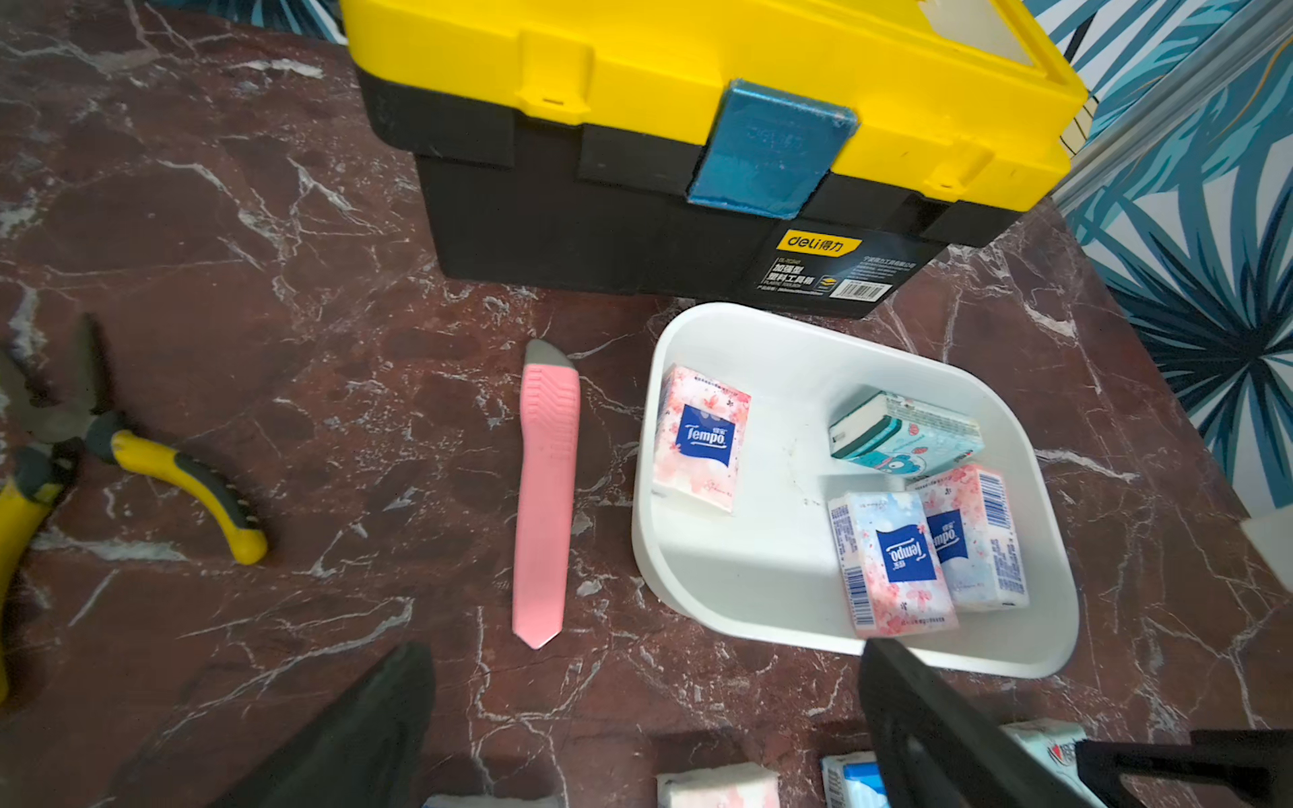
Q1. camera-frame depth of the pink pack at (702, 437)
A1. 25.9 cm.

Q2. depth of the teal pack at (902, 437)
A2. 27.8 cm.

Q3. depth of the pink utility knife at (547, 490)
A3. 24.4 cm.

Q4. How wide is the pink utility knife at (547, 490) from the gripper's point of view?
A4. 2.9 cm.

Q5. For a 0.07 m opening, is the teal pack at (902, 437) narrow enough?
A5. Yes.

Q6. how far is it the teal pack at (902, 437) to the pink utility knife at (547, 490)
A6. 21.5 cm.

